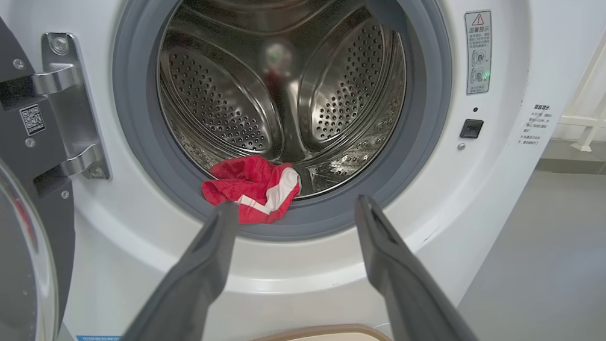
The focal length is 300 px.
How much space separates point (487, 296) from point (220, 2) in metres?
0.816

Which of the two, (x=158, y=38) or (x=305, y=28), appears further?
(x=305, y=28)

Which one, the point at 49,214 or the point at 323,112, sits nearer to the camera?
the point at 49,214

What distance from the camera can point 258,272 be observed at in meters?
0.386

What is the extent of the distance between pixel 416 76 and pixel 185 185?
26.5cm

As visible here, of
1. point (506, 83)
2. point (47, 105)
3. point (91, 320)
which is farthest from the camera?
point (91, 320)

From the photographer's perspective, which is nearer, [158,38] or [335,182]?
[158,38]

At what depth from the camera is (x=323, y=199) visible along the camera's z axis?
0.390 m

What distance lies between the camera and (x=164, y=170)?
294mm

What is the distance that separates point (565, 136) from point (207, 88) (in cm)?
147.0

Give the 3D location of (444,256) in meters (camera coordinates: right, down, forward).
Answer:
(0.186, 0.114, 0.388)

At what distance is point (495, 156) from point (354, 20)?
326mm

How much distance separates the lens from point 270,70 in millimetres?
537

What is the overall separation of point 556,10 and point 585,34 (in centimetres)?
4.5

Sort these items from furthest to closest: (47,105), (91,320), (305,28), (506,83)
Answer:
(305,28), (91,320), (506,83), (47,105)

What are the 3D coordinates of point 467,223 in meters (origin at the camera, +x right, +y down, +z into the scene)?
(0.202, 0.066, 0.361)

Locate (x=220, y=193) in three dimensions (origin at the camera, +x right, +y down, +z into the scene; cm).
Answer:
(-9.6, 2.7, 34.1)

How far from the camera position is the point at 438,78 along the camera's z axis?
0.272 meters

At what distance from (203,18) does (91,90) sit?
0.971 feet

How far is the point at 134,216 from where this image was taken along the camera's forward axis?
12.51 inches

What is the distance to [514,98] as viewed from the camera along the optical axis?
0.930 ft

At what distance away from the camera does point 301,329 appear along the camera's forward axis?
1.404 ft

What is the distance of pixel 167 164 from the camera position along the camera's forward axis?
29.3 cm
